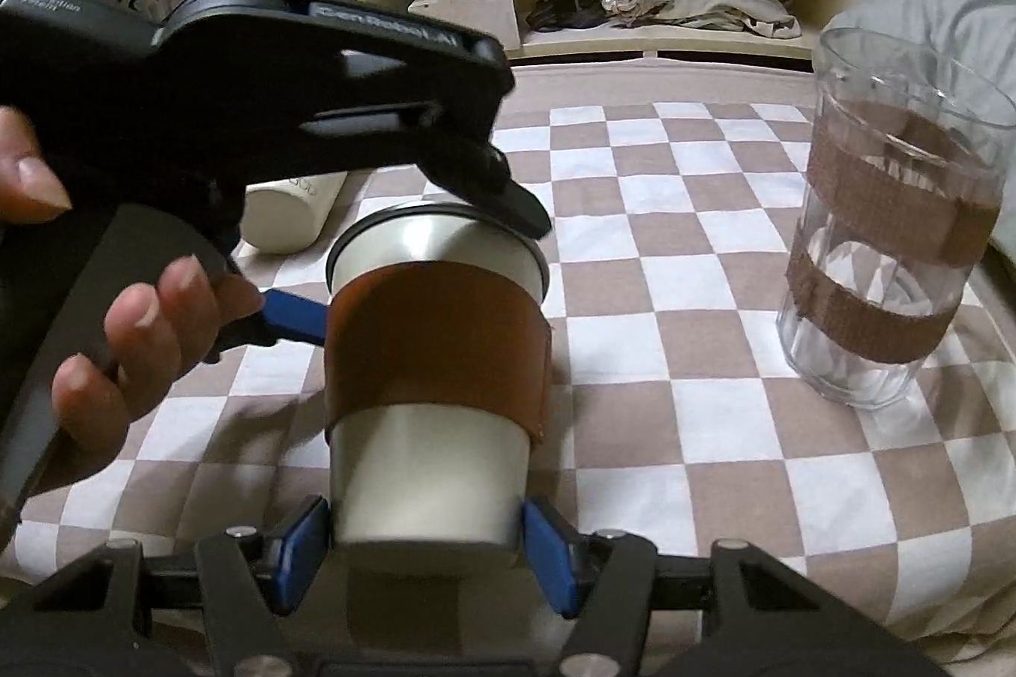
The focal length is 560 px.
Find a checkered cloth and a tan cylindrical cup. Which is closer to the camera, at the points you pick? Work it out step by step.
Checkered cloth: at (687, 435), depth ≈ 19.3 cm
Tan cylindrical cup: at (437, 330), depth ≈ 13.5 cm
Comparison: 13.5 < 19.3
Closer: tan cylindrical cup
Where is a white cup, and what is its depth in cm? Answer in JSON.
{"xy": [428, 482], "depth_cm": 12.3}
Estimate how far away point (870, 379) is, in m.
0.167
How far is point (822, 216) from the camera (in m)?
0.152
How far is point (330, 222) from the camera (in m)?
0.341
